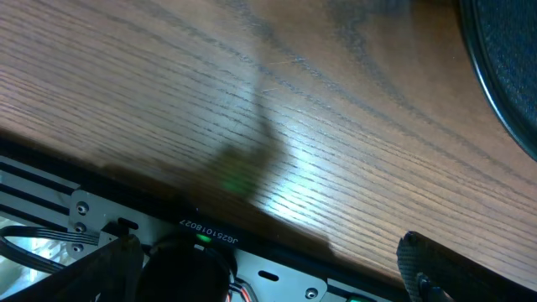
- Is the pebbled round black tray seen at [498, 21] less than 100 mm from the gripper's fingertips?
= no
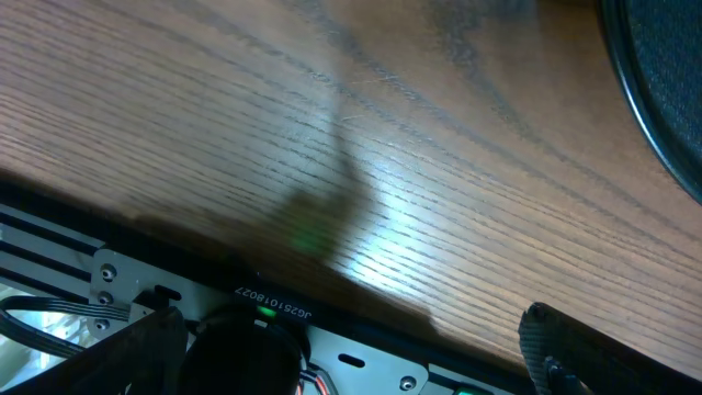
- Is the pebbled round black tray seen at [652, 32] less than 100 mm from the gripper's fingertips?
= no
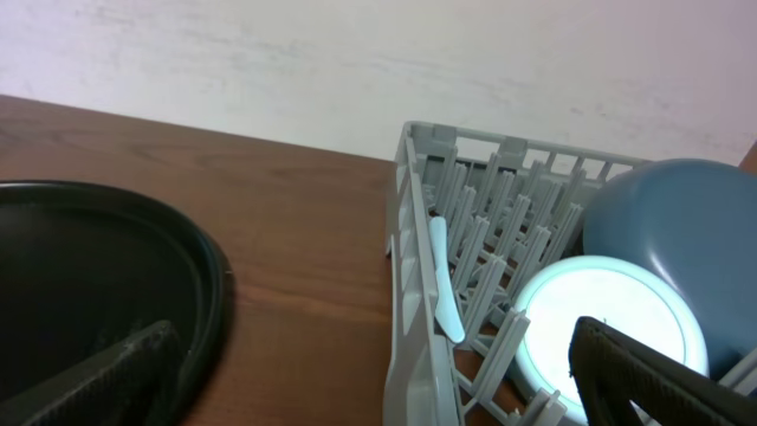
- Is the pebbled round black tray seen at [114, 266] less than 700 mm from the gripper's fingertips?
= yes
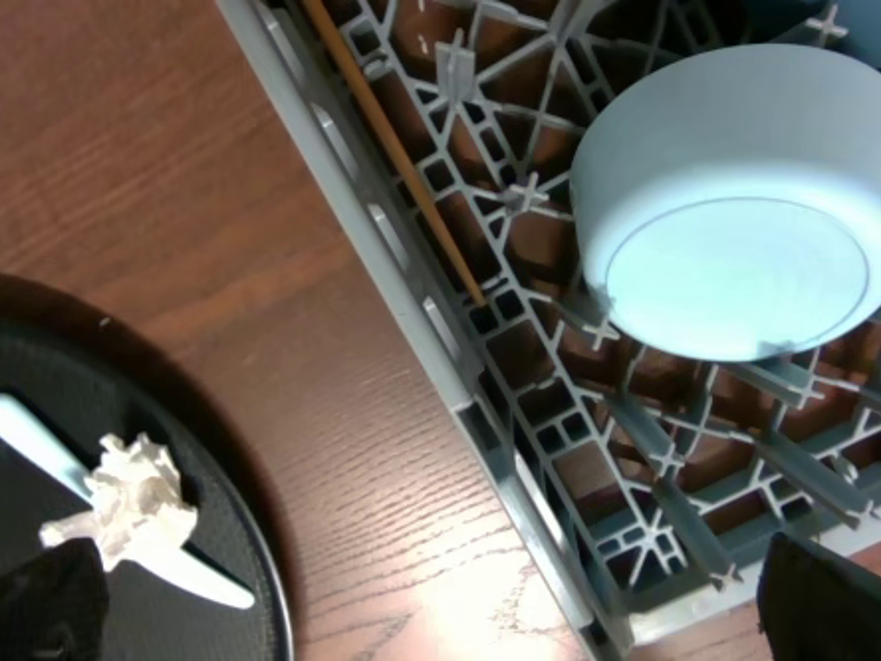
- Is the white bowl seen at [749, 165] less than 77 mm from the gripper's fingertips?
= no
